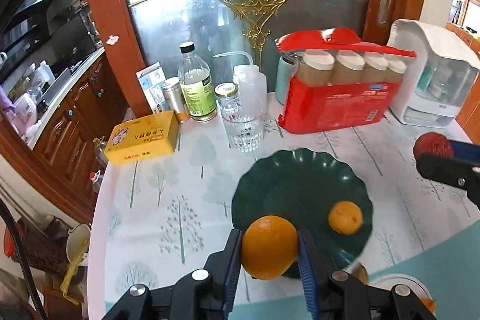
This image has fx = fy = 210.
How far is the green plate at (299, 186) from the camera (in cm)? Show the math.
Actual span ~ 24.3 cm
Edge pixels: (242, 175), (372, 226)
Span in pixels = sqrt((372 - 242)**2 + (226 - 175)**2) = 140 px
Distance = focal length * actual span / span in pixels = 210 * 24.3 / 140 = 36.5 cm
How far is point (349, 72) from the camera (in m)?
0.326
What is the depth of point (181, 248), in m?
0.328
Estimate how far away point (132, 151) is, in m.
0.406
